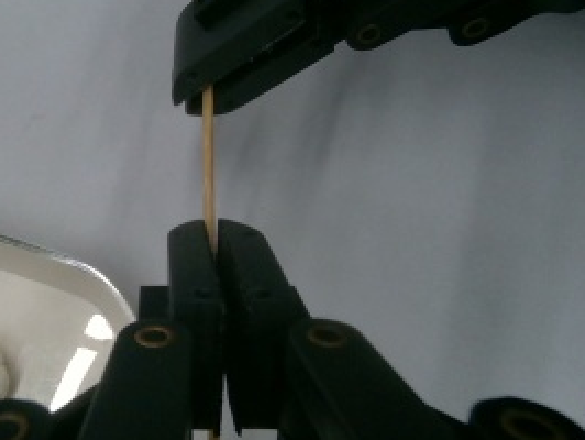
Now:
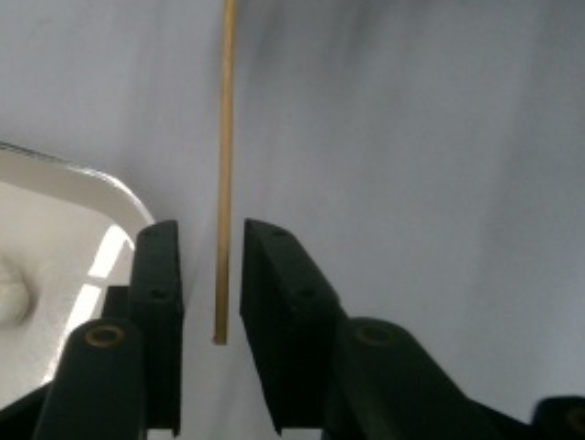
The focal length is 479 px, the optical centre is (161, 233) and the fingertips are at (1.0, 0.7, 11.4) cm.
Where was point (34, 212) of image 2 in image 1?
[18, 296]
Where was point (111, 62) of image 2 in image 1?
[96, 157]
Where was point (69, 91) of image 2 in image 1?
[56, 183]
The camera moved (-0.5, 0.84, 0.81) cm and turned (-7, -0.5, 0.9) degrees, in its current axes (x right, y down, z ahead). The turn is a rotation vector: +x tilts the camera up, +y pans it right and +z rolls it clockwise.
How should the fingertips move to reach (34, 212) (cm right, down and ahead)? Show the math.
In image 1: (18, 296)
Lens distortion: small
With the camera's turn undone = (18, 296) rotated by (7, 0.5, -0.9) degrees = (24, 239)
Disparity in y = 239 - 212 = 27 px
Pixels from centre = 239 - 233 = 6 px
Depth = (focal length × move down - pixels from centre × move ahead) / disparity = (479 × 0.84 - 6 × 0.81) / 27 = (402.36 - 4.86) / 27 = 397.5 / 27 = 14.7 cm
Right of the camera = (x - centre x) × depth / focal length = (34 - 161) × 14.7 / 479 = -3.9 cm
Down from the camera = (y - centre y) × depth / focal length = (212 - 233) × 14.7 / 479 = -0.6 cm
From the fingertips = (right, down, depth) - fingertips = (-3.9, -0.6, 14.7) - (1.0, 0.7, 11.4) = (-4.9, -1.3, 3.3) cm
Between the fingers? no
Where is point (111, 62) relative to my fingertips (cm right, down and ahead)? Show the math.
In image 1: (96, 157)
Lens distortion: small
With the camera's turn undone = (96, 157) rotated by (7, 0.5, -0.9) degrees = (97, 97)
Disparity in y = 97 - 62 = 35 px
Pixels from centre = 97 - 233 = -136 px
Depth = (focal length × move down - pixels from centre × move ahead) / disparity = (479 × 0.84 - (-136) × 0.81) / 35 = (402.36 - (-110.16)) / 35 = 512.52 / 35 = 14.6 cm
Right of the camera = (x - centre x) × depth / focal length = (111 - 161) × 14.6 / 479 = -1.5 cm
Down from the camera = (y - centre y) × depth / focal length = (62 - 233) × 14.6 / 479 = -5.2 cm
From the fingertips = (right, down, depth) - fingertips = (-1.5, -5.2, 14.6) - (1.0, 0.7, 11.4) = (-2.5, -5.9, 3.2) cm
Between the fingers? no
